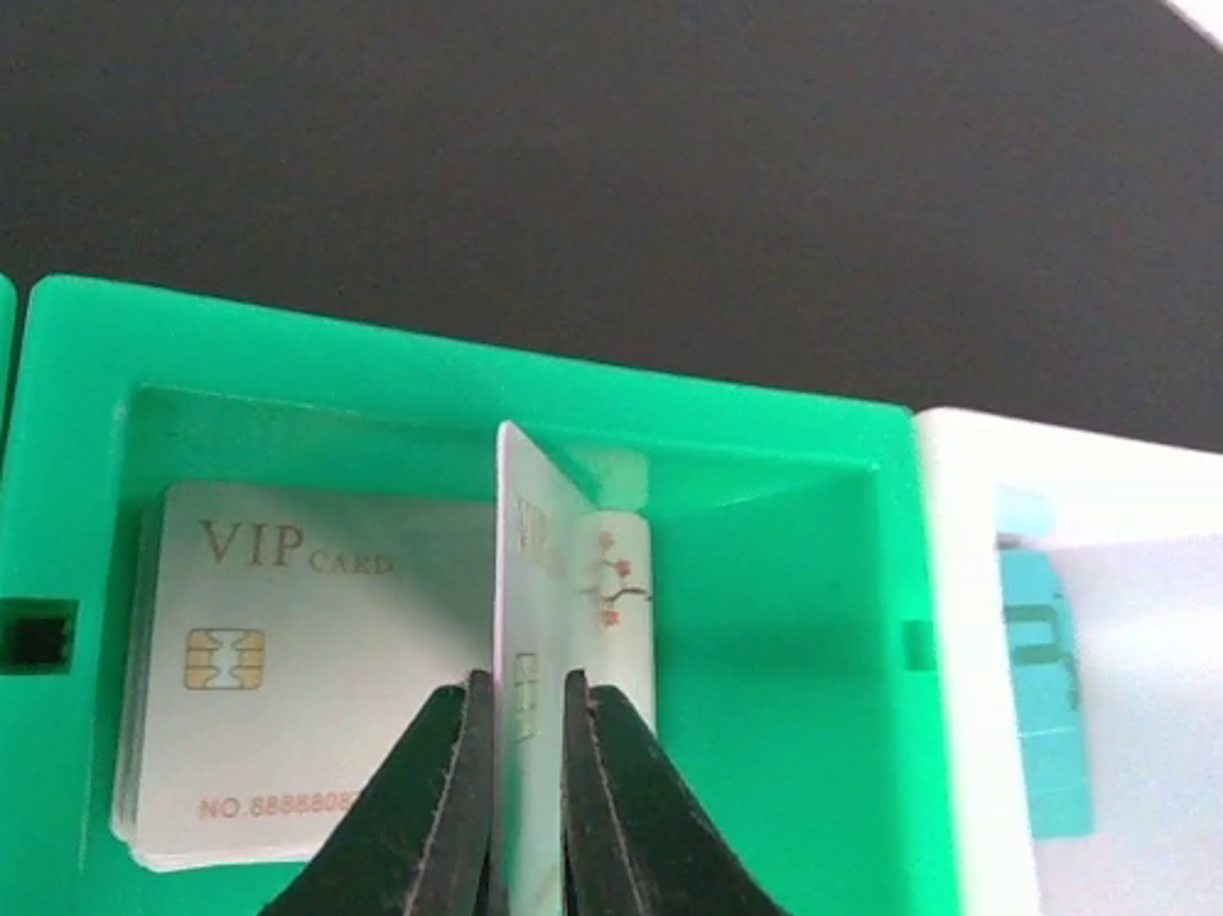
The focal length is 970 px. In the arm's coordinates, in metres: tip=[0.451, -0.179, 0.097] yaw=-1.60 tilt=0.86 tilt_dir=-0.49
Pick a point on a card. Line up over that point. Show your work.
Card: pixel (310, 617)
Spot straight below the gripper: (528, 736)
Offset right in the picture ≈ -0.007 m
Offset up in the picture ≈ 0.015 m
Picture right, in the arm's axes = (cos(yaw), sin(yaw)) = (cos(-1.60), sin(-1.60)) = (-0.029, -1.000)
Picture up, in the arm's axes = (-sin(yaw), cos(yaw)) = (1.000, -0.029)
Move = offset right * picture right + offset up * picture up = -0.007 * (-0.029, -1.000) + 0.015 * (1.000, -0.029) = (0.015, 0.007) m
New position = tip + move = (0.451, -0.179) + (0.015, 0.007) = (0.466, -0.172) m
Length of the move = sqrt(0.015^2 + 0.007^2) = 0.017 m
Already lined up (within 0.02 m)? 0.017 < 0.02, so yes
